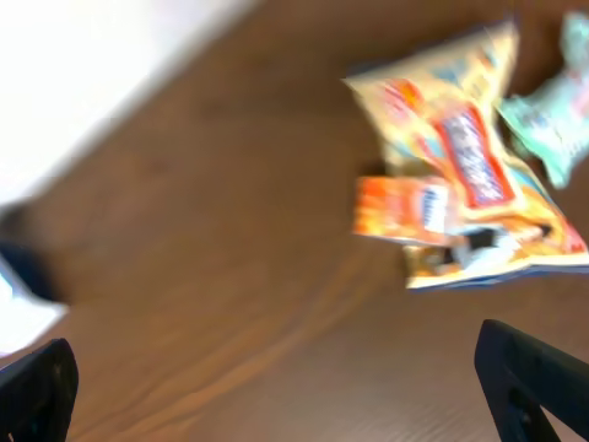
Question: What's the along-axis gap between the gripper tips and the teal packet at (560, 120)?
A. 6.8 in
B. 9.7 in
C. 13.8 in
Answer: B

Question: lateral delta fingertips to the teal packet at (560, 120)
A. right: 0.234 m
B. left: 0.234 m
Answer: A

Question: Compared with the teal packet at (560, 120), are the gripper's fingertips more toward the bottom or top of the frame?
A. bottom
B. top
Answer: A

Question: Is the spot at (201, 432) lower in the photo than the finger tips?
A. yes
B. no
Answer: A

